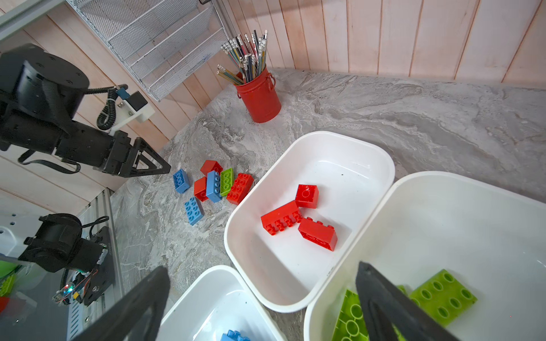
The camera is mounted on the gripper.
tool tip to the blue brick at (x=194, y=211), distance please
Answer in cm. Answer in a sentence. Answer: The separation between the fingertips and the blue brick at (x=194, y=211) measures 37.4 centimeters.
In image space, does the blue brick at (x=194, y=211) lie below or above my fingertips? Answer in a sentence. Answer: In the picture, the blue brick at (x=194, y=211) is above the fingertips.
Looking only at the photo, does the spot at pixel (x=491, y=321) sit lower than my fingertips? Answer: Yes.
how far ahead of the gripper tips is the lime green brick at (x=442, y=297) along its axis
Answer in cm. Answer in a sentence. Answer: Projected onto the approach axis, the distance from the fingertips to the lime green brick at (x=442, y=297) comes to 5.4 centimeters.
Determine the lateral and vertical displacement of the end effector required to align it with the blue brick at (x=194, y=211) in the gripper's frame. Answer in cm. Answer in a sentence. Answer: The in-plane displacement from the gripper axis to the blue brick at (x=194, y=211) amounts to 14.6 centimeters to the left and 19.3 centimeters down.
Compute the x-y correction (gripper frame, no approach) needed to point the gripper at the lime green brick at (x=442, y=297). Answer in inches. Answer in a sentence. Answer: The in-plane displacement from the gripper axis to the lime green brick at (x=442, y=297) amounts to 7.4 inches to the right and 4.4 inches down.
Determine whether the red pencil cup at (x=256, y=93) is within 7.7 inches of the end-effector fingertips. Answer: no
